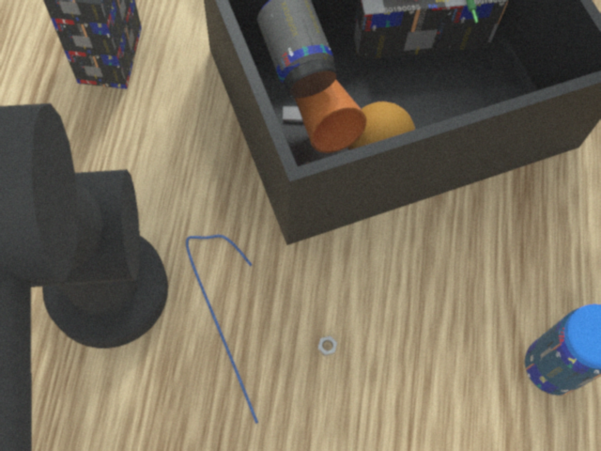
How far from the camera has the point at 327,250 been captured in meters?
0.908

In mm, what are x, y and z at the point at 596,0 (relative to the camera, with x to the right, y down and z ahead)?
(418, -317, 1072)

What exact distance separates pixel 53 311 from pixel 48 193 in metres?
0.441

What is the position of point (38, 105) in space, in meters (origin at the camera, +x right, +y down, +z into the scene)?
(-0.149, -0.068, 0.430)

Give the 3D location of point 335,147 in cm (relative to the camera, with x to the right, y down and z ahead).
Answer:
(4.1, -9.2, 89.4)

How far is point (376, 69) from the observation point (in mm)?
1010

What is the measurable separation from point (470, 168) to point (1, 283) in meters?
0.619

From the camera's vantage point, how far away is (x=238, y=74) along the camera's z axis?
853 millimetres

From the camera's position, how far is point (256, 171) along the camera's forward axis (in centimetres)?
94.7

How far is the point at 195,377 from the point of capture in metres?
0.843

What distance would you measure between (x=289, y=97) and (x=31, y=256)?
0.622m

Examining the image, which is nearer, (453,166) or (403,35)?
(453,166)

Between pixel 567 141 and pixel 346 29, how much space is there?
32.8 cm

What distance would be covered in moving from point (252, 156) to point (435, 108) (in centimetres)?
24.8

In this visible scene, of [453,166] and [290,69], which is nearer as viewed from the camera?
[290,69]

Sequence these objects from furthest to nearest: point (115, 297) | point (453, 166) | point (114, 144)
point (114, 144)
point (453, 166)
point (115, 297)

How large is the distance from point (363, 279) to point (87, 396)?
0.337m

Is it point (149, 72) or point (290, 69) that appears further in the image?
point (149, 72)

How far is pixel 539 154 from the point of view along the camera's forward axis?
0.945 m

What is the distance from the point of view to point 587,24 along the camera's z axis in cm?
85.8

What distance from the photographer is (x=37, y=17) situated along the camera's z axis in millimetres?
1029

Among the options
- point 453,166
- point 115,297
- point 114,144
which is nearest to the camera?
point 115,297

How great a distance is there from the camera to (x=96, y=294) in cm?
76.9
